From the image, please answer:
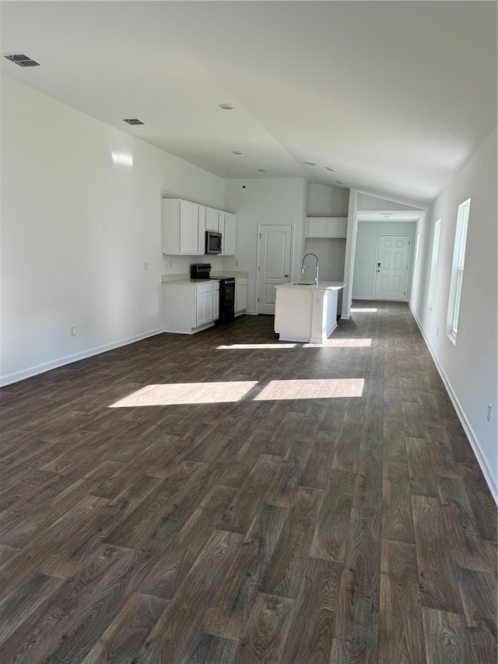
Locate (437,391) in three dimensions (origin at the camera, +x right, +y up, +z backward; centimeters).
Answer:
(196, -62, -472)

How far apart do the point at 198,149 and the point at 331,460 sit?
547 cm

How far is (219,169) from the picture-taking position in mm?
8719

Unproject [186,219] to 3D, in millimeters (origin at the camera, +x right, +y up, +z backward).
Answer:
(-1042, 1864, -7543)

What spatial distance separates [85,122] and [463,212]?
445cm

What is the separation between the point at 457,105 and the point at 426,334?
16.5 feet

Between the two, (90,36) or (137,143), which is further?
(137,143)

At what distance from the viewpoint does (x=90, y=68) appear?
151 inches

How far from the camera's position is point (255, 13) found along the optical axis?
2469mm

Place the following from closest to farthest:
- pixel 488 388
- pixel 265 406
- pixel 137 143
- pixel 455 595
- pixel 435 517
pixel 455 595 < pixel 435 517 < pixel 488 388 < pixel 265 406 < pixel 137 143

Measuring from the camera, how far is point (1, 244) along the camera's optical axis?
429 centimetres

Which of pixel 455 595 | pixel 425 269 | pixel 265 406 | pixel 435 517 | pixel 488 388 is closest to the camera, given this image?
pixel 455 595

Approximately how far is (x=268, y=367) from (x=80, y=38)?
3.70 metres

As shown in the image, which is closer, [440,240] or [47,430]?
[47,430]

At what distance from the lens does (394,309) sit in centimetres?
1201

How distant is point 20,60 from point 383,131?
3201mm

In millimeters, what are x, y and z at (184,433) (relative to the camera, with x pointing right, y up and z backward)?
(-492, -781, -3473)

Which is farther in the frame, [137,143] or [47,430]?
[137,143]

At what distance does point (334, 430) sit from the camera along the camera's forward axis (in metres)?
3.62

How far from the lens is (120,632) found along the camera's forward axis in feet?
5.42

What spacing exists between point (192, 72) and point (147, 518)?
3.40 metres

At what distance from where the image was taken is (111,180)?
19.4ft

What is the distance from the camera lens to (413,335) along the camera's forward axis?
815 centimetres
